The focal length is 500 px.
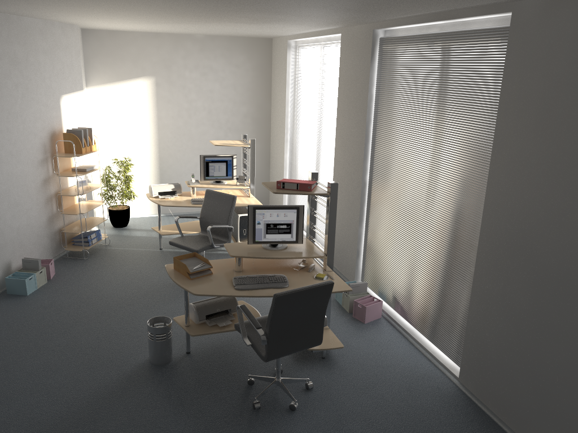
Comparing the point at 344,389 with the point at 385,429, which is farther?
the point at 344,389

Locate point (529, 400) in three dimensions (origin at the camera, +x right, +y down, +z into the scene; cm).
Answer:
(167, 128, 348)

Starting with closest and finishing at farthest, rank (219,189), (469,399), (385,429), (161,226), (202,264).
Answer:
(385,429) → (469,399) → (202,264) → (161,226) → (219,189)

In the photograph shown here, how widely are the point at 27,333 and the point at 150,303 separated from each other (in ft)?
3.98

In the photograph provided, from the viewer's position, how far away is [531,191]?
3339 millimetres

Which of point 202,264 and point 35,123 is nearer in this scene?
point 202,264

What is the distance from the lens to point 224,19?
17.4 feet

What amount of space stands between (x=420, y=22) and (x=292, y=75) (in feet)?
12.2

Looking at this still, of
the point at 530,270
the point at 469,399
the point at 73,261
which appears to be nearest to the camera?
the point at 530,270

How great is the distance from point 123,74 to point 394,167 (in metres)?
4.91

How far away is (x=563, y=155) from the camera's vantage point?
3.08 meters

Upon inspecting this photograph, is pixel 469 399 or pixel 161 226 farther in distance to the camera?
pixel 161 226

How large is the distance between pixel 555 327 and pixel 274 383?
6.82 feet

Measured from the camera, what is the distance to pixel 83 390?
13.1ft

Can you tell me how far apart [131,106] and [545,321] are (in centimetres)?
681

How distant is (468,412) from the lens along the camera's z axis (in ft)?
12.7

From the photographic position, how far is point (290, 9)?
4201 mm

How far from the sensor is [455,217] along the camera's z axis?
4.24m

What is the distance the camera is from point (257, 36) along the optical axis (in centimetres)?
801

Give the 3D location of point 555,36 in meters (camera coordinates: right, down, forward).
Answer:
(1.64, -1.11, 3.08)

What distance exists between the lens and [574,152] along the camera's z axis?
3008 mm

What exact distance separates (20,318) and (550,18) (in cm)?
529

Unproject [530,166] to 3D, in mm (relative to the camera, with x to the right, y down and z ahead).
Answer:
(1609, -337, 3338)
